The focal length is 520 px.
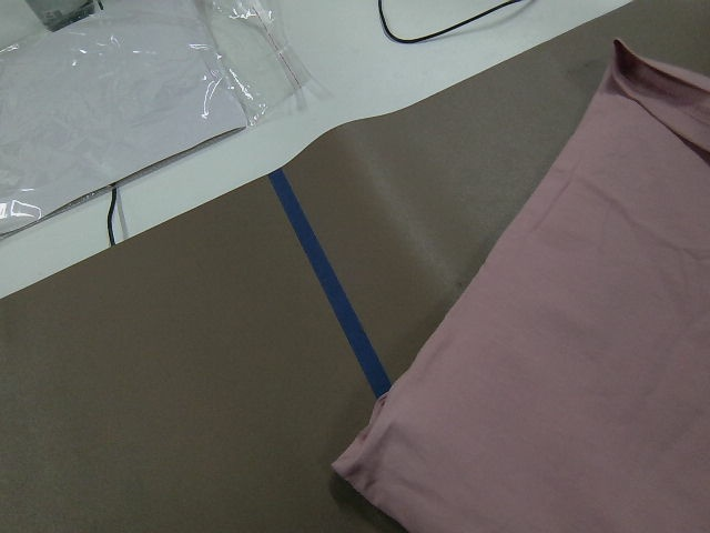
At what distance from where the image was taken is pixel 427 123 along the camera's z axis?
0.340 m

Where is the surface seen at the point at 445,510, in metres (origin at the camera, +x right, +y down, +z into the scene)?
(0.040, 0.108, 0.231)

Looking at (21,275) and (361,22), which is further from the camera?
(361,22)

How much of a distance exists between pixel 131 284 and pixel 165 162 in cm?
22.9

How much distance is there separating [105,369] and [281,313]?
0.106m

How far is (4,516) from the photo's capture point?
0.265 meters

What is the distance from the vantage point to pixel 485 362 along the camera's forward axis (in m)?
0.259

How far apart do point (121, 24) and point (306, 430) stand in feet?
1.896

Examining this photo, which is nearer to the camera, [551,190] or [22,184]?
[551,190]

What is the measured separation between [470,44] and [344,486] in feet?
1.473

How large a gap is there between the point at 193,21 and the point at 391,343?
0.515 meters

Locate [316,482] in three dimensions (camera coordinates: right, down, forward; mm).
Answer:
(-19, 102, 246)

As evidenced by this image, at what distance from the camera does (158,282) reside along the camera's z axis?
1.043 feet

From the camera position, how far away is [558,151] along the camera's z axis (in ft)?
1.024

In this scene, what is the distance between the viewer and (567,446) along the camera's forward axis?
0.766 feet

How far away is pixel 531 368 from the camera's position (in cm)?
25.4

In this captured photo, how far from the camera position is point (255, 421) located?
26.6 centimetres

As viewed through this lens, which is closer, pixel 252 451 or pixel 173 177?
pixel 252 451

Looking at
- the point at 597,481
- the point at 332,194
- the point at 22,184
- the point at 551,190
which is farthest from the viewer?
the point at 22,184

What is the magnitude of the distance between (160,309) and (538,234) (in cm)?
22.4

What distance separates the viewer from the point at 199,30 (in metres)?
0.599

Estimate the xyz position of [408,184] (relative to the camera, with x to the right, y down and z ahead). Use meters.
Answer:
(0.033, -0.052, 0.319)

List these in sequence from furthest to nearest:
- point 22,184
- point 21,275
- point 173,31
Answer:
point 173,31
point 22,184
point 21,275
